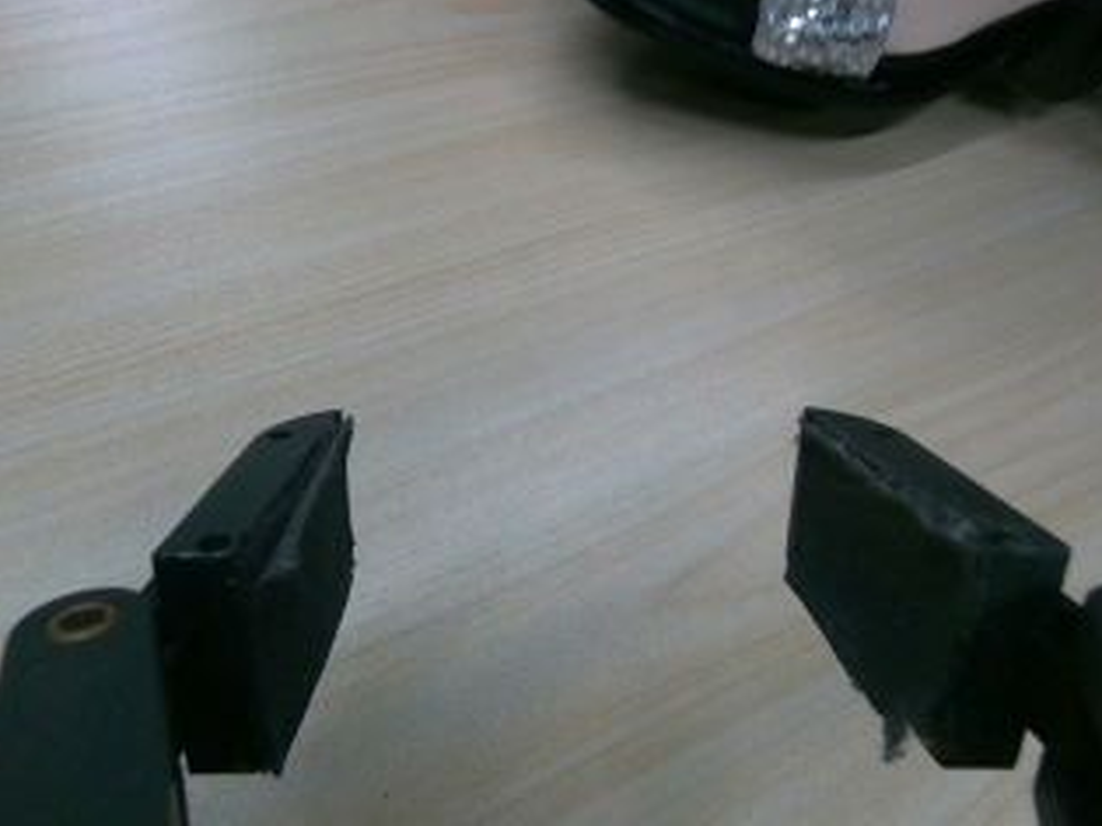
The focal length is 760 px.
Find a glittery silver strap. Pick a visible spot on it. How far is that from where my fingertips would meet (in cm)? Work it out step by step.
Where the fingertips would meet: at (579, 456), depth ~ 11.4 cm
Glittery silver strap: at (820, 22), depth ~ 19.0 cm
Ahead = object depth - fingertip depth = 19.0 - 11.4 = 7.6 cm
Right of the fingertips ~ 6.7 cm
Down from the fingertips ~ -10.4 cm
Total distance = sqrt(ahead**2 + right**2 + down**2) = sqrt(7.6**2 + 6.7**2 + (-10.4)**2) = 14.5 cm
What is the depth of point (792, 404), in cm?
16.6
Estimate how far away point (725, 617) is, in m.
0.14
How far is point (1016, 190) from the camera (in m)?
0.22
